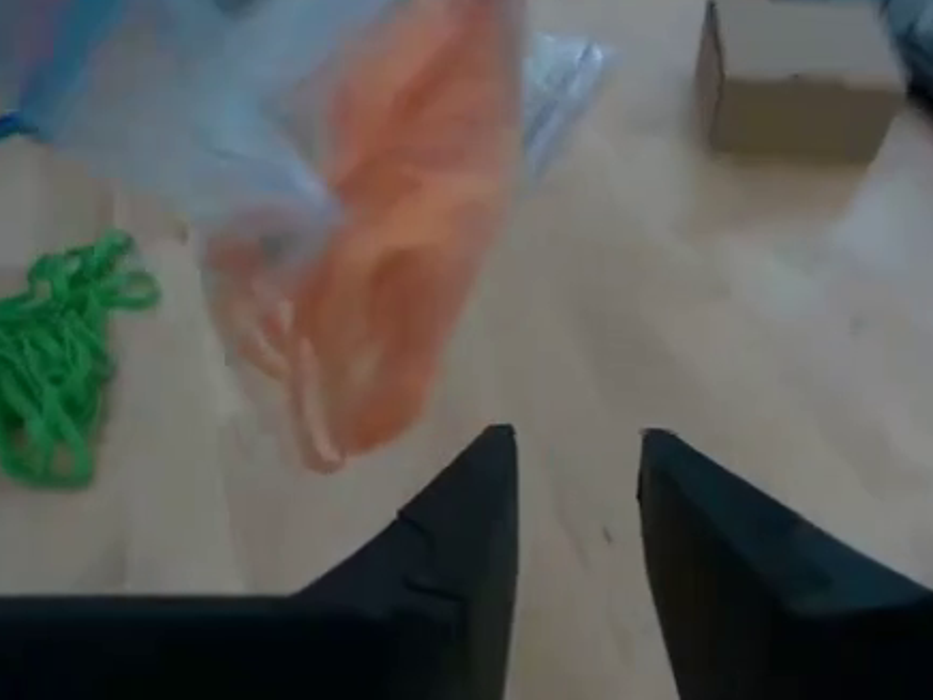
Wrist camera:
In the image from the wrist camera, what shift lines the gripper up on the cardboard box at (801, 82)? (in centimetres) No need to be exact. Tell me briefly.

Roughly 16 cm right and 6 cm up.

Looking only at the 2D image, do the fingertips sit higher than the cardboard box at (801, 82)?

No.

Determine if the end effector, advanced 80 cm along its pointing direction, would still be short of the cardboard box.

No

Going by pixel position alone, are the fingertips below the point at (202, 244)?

Yes.

